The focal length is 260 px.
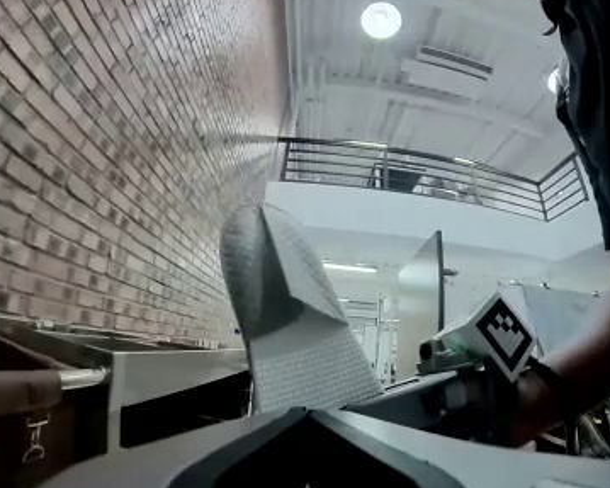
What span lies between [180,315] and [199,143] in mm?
997

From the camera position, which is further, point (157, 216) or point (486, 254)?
point (486, 254)

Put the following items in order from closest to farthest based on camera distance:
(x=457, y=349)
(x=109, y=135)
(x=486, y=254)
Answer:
(x=457, y=349), (x=109, y=135), (x=486, y=254)

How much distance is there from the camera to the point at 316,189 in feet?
10.950

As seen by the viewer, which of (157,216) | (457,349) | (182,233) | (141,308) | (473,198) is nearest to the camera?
(457,349)

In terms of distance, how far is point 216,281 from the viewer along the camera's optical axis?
73.73 inches

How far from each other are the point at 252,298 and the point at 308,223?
9.706 feet

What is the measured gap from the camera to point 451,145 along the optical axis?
197.57 inches

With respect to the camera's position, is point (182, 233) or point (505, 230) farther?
point (505, 230)

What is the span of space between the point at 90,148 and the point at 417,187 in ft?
12.503

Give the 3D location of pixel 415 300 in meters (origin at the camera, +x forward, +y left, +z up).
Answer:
(1.740, -0.805, -0.391)

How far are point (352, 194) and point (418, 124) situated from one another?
289.1 cm

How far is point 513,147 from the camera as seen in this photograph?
4747mm

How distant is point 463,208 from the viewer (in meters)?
3.289

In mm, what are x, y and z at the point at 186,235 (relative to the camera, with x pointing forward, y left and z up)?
(1371, 661, 60)

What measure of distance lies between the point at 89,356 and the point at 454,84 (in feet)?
19.439

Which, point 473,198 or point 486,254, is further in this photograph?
point 473,198

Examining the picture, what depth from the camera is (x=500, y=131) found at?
4.623 meters

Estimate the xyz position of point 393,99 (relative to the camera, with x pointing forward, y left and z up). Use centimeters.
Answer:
(460.2, -165.7, 281.1)

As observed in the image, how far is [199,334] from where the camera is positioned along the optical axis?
5.193 ft

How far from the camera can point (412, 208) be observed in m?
3.261

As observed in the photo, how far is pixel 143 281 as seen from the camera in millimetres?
998

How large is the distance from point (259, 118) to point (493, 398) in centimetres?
295.1
